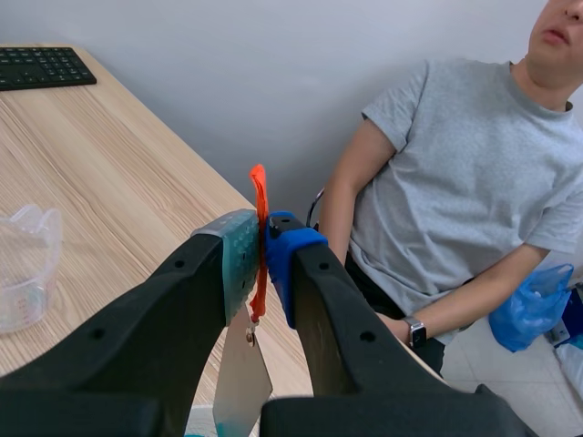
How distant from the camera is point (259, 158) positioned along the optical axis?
104.2cm

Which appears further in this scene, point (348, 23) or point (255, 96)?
point (255, 96)

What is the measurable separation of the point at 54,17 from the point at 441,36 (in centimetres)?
86.1

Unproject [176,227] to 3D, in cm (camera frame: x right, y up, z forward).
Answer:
(-18.2, -1.5, 53.8)

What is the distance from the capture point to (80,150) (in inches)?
22.68

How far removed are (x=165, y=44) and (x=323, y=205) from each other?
0.513m

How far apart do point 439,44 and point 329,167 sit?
42.9 centimetres

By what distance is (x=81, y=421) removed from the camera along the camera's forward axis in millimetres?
42

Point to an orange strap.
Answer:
(260, 228)

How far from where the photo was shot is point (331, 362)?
0.069 meters

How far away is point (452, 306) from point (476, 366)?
1.053 meters

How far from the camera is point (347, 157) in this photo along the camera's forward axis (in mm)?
815

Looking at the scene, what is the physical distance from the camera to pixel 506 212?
2.378ft

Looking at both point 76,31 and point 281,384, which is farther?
point 76,31

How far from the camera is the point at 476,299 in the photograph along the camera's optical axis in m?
0.772

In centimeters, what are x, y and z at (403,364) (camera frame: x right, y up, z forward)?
(1.8, -2.5, 6.1)

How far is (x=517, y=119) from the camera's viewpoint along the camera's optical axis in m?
0.693

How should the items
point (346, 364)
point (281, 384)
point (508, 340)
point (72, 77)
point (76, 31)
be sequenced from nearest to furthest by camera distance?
point (346, 364)
point (281, 384)
point (72, 77)
point (76, 31)
point (508, 340)
